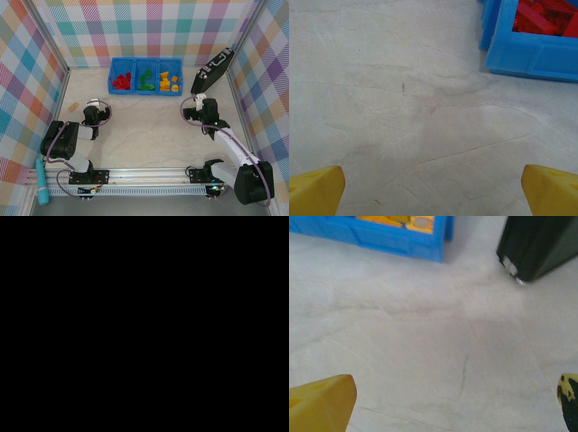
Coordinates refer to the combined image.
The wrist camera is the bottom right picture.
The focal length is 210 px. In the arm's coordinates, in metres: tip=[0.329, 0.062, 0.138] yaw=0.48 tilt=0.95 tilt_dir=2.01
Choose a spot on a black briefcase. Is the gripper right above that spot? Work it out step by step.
Black briefcase: pixel (565, 224)
Spot straight below the gripper: (448, 402)
Error right in the image ~ 0.094 m
Error up in the image ~ 0.128 m
Image right, in the arm's axes = (cos(yaw), sin(yaw)) = (cos(0.48), sin(0.48)) = (0.887, 0.462)
Image up, in the arm's axes = (-sin(yaw), cos(yaw)) = (-0.462, 0.887)
Move = error right * image right + error up * image up = 0.094 * (0.887, 0.462) + 0.128 * (-0.462, 0.887) = (0.024, 0.157) m
New position = tip + move = (0.329, 0.062) + (0.024, 0.157) = (0.353, 0.219) m
Length of the move = sqrt(0.024**2 + 0.157**2) = 0.159 m
Lined up (within 0.02 m)? 0.159 >= 0.02, so no
